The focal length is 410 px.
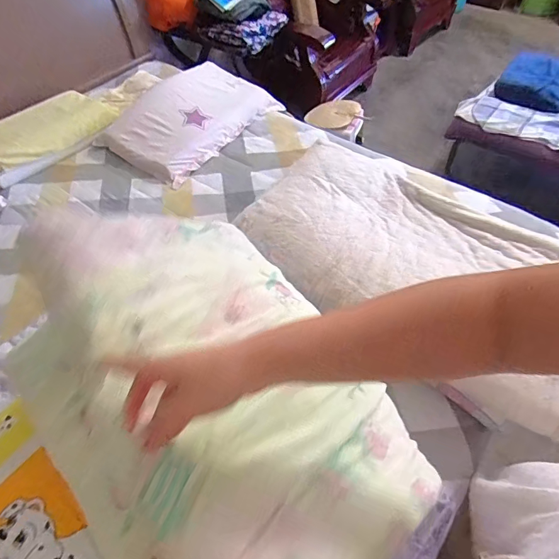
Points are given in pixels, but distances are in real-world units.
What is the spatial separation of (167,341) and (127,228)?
193mm

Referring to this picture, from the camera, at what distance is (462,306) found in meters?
0.348

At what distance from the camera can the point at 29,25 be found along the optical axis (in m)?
1.778

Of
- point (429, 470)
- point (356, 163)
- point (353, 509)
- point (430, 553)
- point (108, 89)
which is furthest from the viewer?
point (108, 89)

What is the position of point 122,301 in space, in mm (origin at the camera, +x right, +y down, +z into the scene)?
(-174, 24, 456)

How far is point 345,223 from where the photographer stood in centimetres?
106.2

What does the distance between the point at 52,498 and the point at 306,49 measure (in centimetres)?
218.9

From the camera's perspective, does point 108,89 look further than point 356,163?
Yes

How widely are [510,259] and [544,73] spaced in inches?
58.01

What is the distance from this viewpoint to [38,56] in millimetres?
1869

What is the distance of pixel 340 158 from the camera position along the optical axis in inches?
47.02

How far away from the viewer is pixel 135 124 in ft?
5.009

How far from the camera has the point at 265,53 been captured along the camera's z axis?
214.3 centimetres

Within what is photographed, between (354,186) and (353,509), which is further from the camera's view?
(354,186)

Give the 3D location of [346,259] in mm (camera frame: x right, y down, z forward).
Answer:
(164, -50, 1008)

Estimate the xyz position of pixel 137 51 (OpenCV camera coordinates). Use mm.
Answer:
(-674, -1084, 1954)

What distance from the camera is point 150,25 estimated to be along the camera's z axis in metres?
2.006

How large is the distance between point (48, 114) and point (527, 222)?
1.752 m

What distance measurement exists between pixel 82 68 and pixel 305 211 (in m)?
1.567

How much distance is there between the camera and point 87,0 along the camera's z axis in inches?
68.50

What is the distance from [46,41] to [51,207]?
973 millimetres

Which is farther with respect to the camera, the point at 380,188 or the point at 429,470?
the point at 380,188

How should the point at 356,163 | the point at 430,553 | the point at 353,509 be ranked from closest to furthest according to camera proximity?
the point at 353,509 < the point at 430,553 < the point at 356,163
